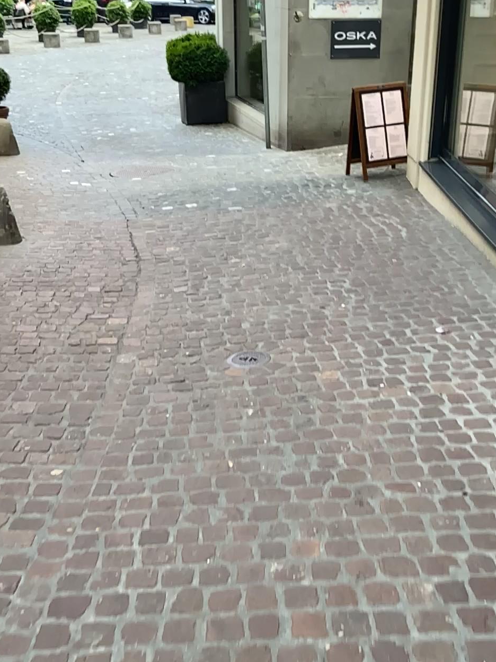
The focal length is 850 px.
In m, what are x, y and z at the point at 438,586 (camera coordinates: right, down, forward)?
(0.52, 0.70, 2.30)

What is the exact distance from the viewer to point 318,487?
284 centimetres

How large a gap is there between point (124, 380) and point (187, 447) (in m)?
0.73

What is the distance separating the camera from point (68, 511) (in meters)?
2.75

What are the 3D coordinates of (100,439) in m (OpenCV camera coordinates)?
(-0.56, 0.41, 3.23)

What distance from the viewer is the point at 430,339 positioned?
161 inches

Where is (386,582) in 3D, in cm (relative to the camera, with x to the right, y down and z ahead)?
(38, 70, 233)

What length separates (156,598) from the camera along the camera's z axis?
91.1 inches

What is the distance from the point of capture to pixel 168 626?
2201mm

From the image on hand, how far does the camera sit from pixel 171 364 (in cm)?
394

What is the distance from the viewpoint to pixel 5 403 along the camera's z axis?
11.6 feet

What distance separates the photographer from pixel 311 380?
3704 millimetres

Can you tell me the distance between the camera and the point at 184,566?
8.03ft
